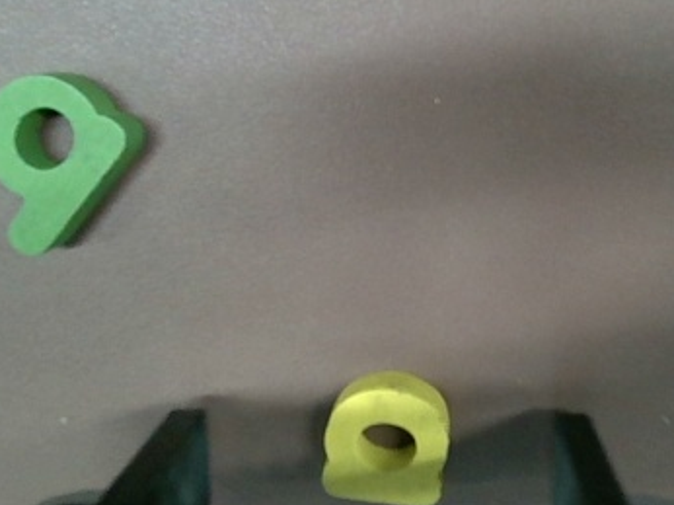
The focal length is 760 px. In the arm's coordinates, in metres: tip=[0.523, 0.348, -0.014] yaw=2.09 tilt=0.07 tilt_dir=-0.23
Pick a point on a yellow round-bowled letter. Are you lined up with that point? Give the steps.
Yellow round-bowled letter: at (384, 435)
Where the gripper would land: (385, 445)
Error right in the picture ≈ 0.001 m
Error up in the picture ≈ 0.006 m
Picture right, in the arm's axes = (cos(yaw), sin(yaw)) = (cos(2.09), sin(2.09)) = (-0.496, 0.868)
Picture up, in the arm's axes = (-sin(yaw), cos(yaw)) = (-0.868, -0.496)
Move = error right × picture right + error up × picture up = 0.001 × (-0.496, 0.868) + 0.006 × (-0.868, -0.496) = (-0.006, -0.002) m
Goal = tip + move = (0.523, 0.348) + (-0.006, -0.002) = (0.517, 0.346) m
Length of the move = √((-0.006)² + (-0.002)²) = 0.006 m
Lined up (within 0.02 m)? 0.006 < 0.02, so yes
